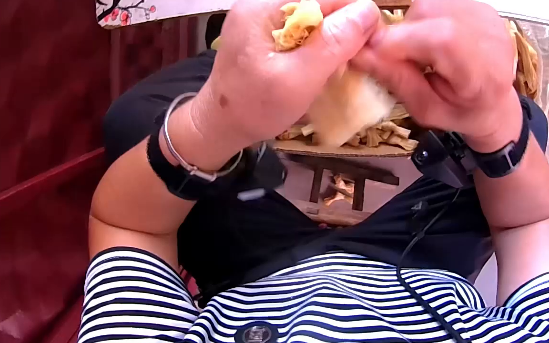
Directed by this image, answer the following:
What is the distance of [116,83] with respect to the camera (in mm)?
385

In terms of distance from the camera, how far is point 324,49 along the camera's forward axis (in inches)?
4.76

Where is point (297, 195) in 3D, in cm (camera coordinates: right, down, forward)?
(5.8, 6.1, 74.0)

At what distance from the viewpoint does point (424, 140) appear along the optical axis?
8.78 inches

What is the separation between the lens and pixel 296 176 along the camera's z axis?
0.743 metres

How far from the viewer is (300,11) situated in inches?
4.35

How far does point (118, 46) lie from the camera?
372mm

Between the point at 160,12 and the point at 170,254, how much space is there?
0.246 metres

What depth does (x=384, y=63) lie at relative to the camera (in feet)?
0.439

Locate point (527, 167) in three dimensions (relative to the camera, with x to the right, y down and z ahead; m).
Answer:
(0.221, 0.009, 0.188)

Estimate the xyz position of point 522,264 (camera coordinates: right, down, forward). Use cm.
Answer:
(23.5, 10.9, 20.1)

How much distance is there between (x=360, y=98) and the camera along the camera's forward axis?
0.143 metres

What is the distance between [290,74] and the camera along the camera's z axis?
123 millimetres
